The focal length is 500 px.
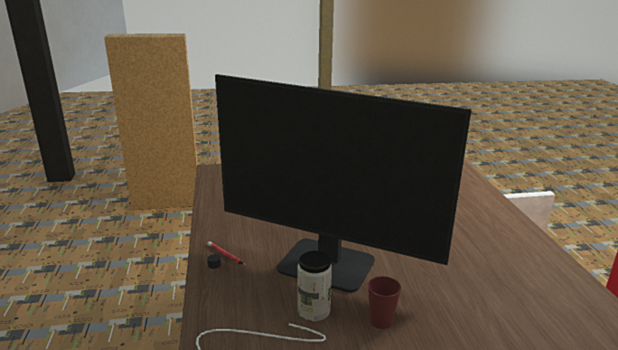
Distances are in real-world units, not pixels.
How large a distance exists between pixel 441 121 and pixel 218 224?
74.9cm

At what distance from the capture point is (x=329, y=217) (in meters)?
1.235

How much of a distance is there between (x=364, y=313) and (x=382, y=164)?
0.339m

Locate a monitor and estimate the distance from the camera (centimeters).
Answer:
[341,170], 116.9 centimeters

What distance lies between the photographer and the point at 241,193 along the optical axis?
1.323 meters

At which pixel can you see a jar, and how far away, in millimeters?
(314, 285), 1060 millimeters

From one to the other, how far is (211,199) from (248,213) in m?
0.323

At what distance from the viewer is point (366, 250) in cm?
136.6

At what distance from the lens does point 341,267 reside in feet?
4.185

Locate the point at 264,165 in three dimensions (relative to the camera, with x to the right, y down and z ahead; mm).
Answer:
(-111, -24, 1256)

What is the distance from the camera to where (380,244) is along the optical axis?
120.2cm

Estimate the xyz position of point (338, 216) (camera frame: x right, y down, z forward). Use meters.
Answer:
(0.071, 0.101, 1.222)

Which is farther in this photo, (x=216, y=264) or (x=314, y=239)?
(x=314, y=239)

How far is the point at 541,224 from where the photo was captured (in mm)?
2332

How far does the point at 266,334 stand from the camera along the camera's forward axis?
41.94 inches

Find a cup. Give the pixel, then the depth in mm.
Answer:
(383, 304), 1047 mm

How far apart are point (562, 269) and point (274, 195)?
0.774m

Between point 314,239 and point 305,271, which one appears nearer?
point 305,271

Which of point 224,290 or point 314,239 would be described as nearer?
point 224,290

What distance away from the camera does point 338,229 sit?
4.057 ft
